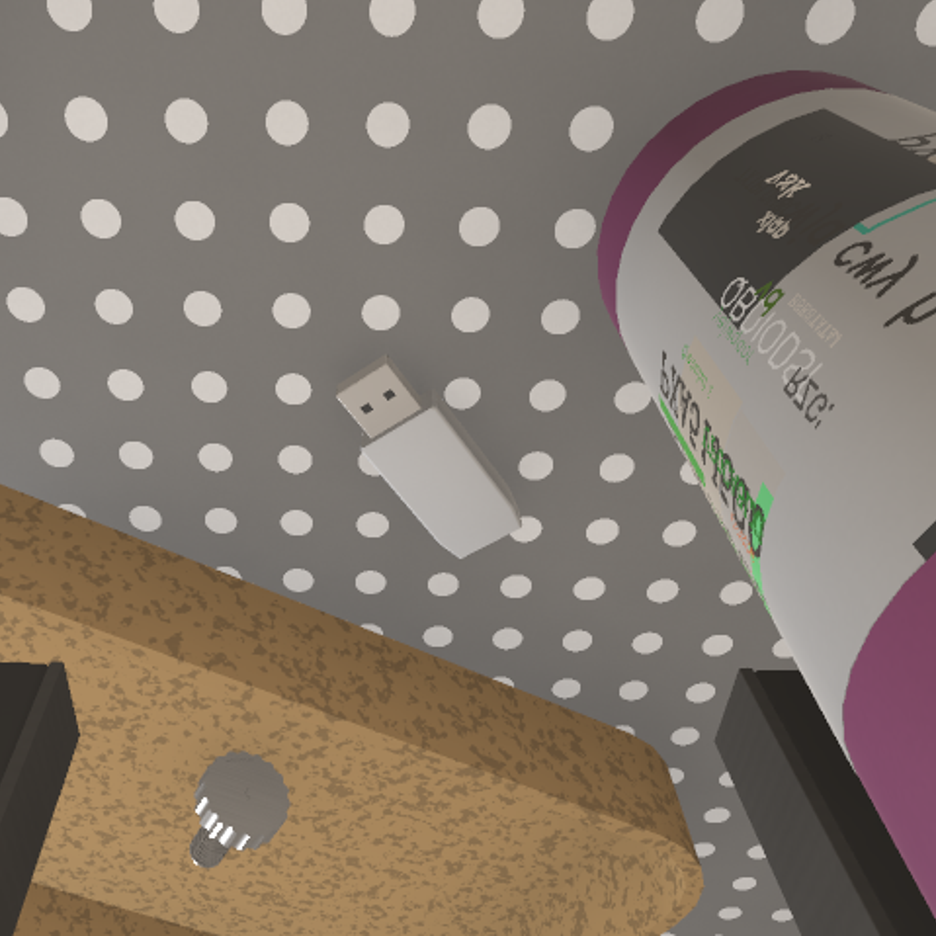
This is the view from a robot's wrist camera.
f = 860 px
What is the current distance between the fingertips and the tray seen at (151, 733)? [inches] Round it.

about 5 in

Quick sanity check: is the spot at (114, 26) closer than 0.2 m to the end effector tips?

yes

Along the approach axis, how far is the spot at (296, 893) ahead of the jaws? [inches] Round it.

about 3 in

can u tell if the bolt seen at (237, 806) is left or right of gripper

left

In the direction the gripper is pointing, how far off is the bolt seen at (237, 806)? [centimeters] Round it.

about 5 cm

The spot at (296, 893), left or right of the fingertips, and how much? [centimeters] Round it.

left 2 cm

